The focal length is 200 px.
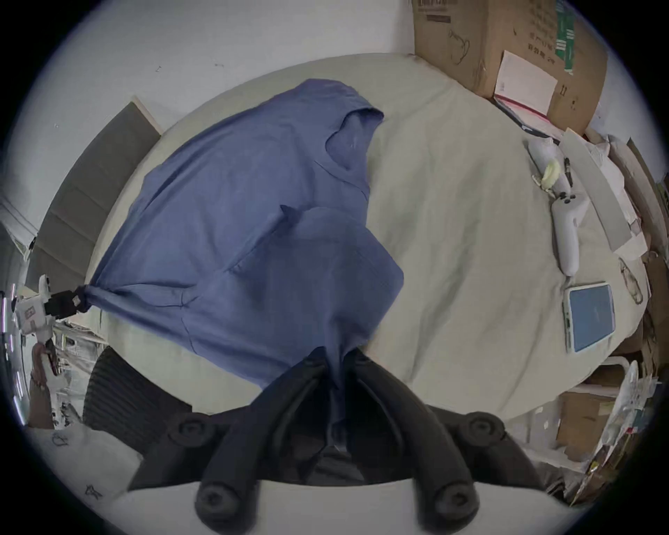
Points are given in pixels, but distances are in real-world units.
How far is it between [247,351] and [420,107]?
1.408ft

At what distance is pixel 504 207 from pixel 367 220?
163 mm

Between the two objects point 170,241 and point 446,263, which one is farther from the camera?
point 170,241

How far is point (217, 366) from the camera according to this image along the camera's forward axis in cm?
15.3

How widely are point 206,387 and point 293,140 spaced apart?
311 millimetres

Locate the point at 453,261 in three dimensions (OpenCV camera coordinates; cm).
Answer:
(10.5, -0.5, 15.5)

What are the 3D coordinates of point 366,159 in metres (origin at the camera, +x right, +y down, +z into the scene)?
(0.039, -0.131, 0.215)

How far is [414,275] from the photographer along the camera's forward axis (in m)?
0.158

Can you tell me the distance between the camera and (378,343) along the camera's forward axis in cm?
14.4

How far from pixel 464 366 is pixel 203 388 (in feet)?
0.806

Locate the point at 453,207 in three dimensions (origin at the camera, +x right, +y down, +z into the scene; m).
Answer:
(0.122, -0.061, 0.173)

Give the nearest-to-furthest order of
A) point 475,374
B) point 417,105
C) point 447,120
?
point 475,374
point 447,120
point 417,105

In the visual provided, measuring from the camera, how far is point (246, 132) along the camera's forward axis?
0.256 meters

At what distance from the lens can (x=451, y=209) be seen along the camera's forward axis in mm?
173

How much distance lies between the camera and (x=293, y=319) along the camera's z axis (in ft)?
0.454

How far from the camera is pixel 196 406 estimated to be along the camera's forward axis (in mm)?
143

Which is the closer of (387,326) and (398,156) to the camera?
(387,326)

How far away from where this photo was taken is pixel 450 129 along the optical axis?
0.724 ft

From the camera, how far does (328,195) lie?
181 mm

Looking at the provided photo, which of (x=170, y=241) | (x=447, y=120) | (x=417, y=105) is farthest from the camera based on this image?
(x=417, y=105)

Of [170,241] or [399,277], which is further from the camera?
[170,241]

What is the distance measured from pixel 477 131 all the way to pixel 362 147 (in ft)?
0.697

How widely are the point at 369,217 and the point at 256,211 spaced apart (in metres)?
0.115
